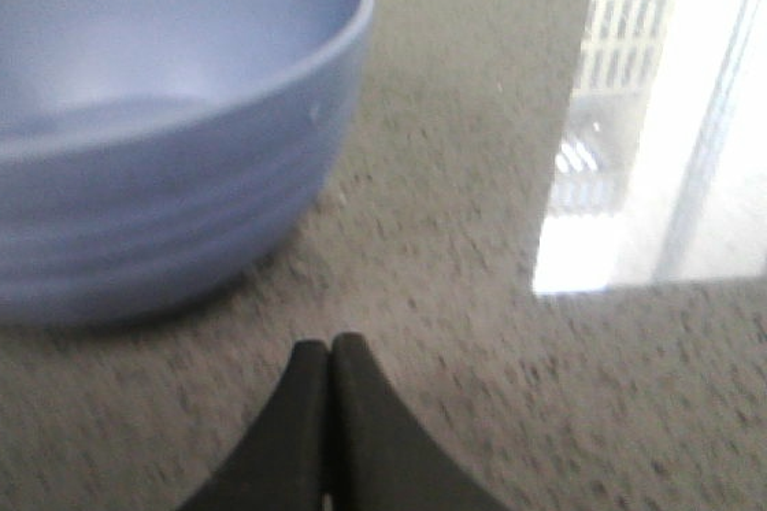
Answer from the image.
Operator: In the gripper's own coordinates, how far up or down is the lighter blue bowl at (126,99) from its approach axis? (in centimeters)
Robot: It's 2.0 cm up.
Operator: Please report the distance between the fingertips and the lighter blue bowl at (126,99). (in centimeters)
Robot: Estimated at 16.6 cm.
